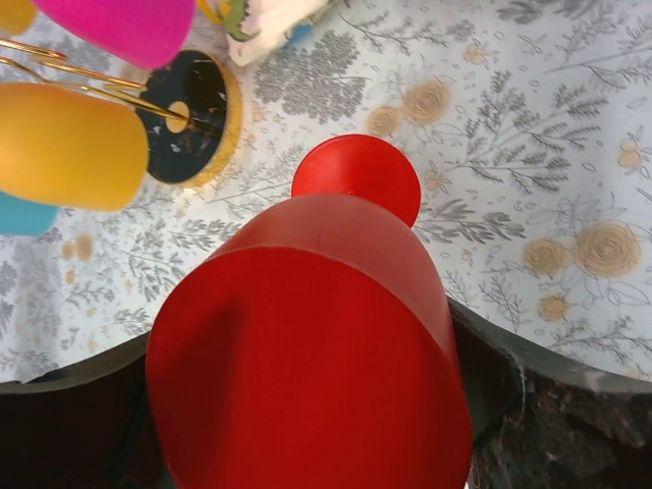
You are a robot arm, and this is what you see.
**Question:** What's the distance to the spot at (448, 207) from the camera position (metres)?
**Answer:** ~0.333 metres

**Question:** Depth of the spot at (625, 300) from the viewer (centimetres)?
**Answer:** ~27.8 centimetres

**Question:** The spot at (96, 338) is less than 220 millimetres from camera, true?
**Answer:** no

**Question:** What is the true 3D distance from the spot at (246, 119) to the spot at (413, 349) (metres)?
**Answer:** ~0.393 metres

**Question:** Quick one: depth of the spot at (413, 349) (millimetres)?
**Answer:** ~88 millimetres

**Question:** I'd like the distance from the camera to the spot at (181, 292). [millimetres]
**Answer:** ~88 millimetres

